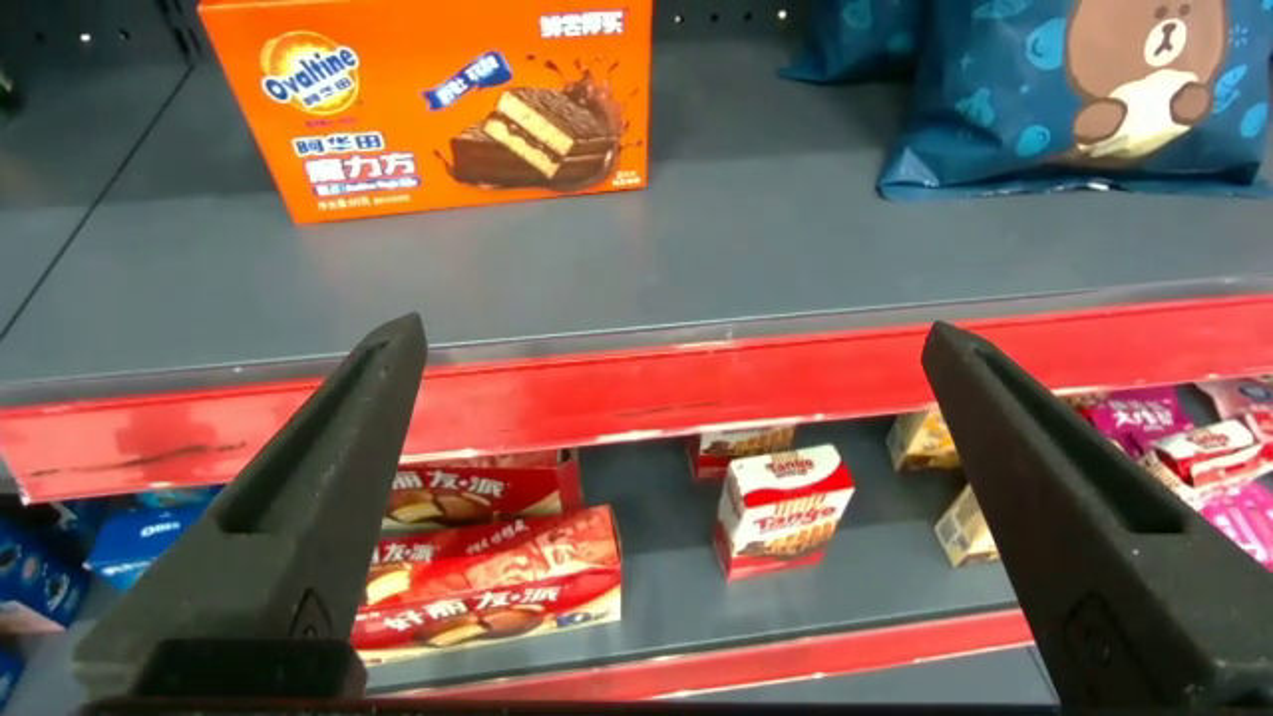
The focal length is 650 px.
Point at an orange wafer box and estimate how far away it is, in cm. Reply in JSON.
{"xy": [426, 106], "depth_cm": 29.7}
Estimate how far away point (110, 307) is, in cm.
27.9
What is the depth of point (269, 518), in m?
0.076
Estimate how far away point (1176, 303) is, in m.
0.302
